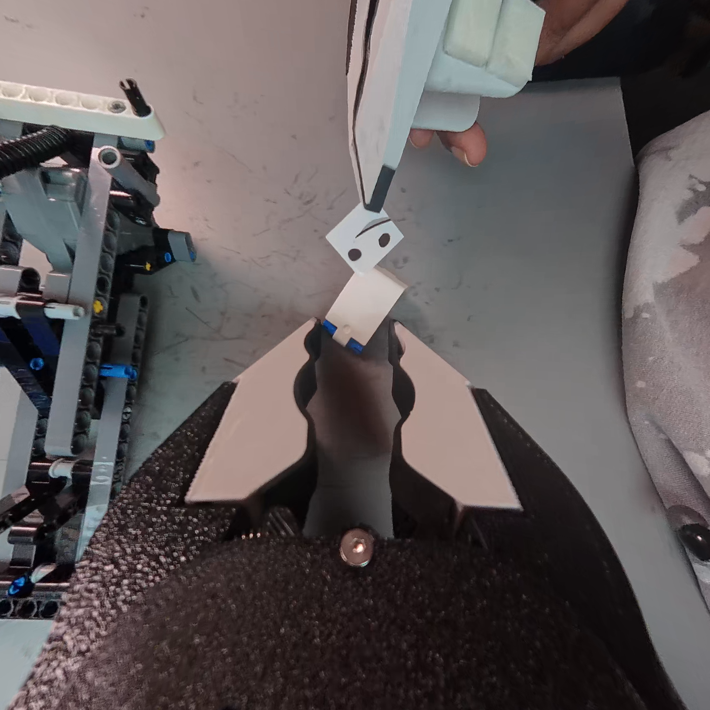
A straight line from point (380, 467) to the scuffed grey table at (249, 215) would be 0.150 m long.
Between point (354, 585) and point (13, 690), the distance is 0.173 m.
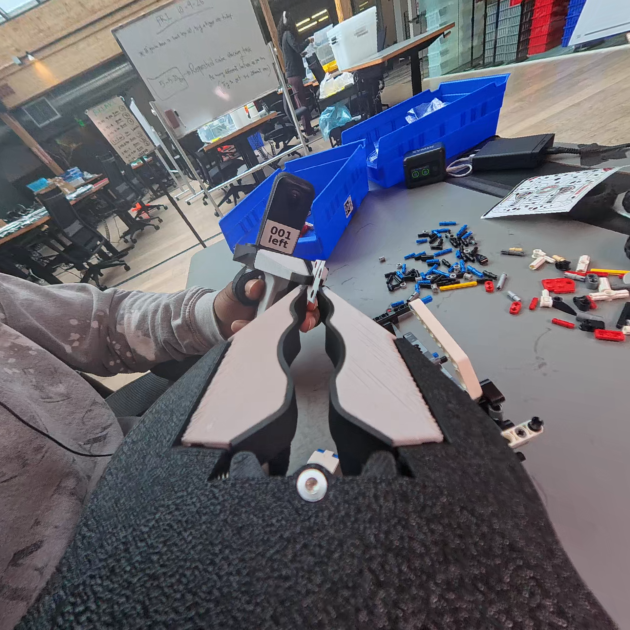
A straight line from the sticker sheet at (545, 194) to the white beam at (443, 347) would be 0.338 m long.
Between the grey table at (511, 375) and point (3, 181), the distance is 6.807 m.
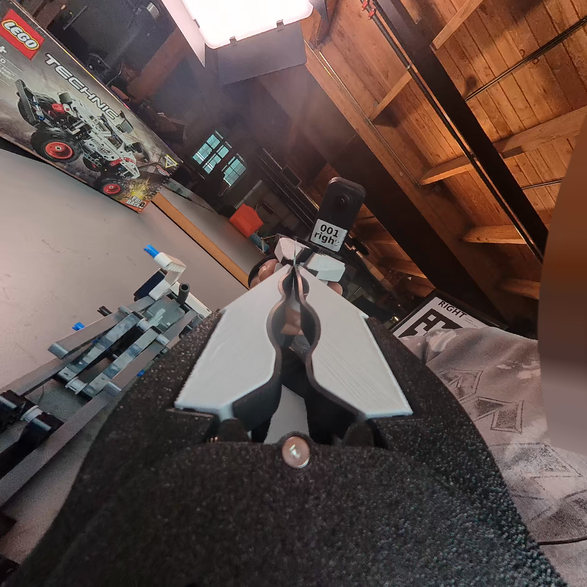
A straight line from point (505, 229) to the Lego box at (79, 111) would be 4.600 m long.
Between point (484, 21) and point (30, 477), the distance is 3.512 m.
